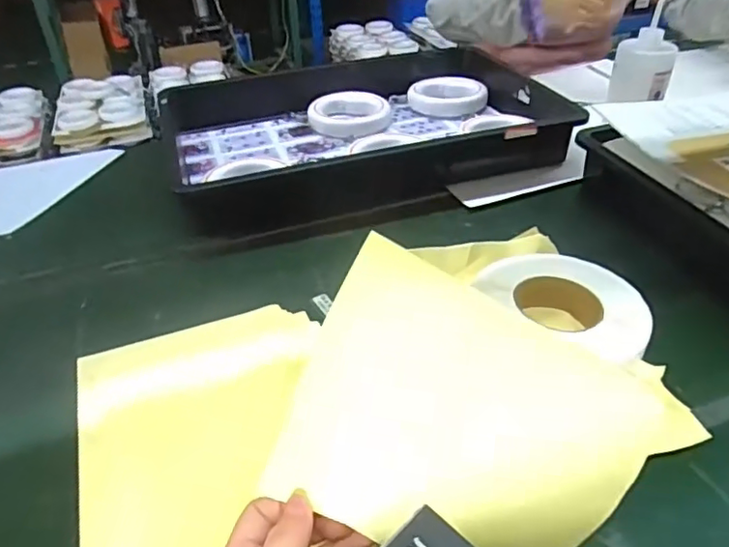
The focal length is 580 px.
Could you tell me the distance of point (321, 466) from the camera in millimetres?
375

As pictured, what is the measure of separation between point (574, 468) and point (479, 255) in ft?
1.044

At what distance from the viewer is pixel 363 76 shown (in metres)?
1.045

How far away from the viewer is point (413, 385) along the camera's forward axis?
1.299 ft

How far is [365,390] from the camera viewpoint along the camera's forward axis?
0.395m

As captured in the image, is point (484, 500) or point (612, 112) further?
point (612, 112)

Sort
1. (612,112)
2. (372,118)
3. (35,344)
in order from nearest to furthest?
(35,344) → (612,112) → (372,118)

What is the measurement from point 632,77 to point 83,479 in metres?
0.854

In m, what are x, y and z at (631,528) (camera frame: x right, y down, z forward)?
(0.188, 0.179, 0.411)

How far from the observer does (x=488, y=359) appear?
0.394 meters

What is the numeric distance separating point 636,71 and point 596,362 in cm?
63.6

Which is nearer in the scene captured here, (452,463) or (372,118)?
(452,463)

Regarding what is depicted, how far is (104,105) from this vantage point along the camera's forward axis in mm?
2258

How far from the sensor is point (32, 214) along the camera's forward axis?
0.801m

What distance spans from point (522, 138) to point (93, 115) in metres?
1.927

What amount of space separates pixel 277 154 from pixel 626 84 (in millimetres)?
529

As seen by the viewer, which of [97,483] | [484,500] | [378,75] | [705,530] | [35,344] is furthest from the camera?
[378,75]

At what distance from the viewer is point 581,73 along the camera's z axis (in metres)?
1.174

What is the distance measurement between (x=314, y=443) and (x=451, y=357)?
108 mm

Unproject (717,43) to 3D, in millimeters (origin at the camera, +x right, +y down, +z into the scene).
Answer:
(690, -448, 1140)

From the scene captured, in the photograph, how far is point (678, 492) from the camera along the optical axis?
1.412 feet

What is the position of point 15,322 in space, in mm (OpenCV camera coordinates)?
(-360, 50, 603)

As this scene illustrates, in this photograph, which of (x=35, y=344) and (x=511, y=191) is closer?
(x=35, y=344)
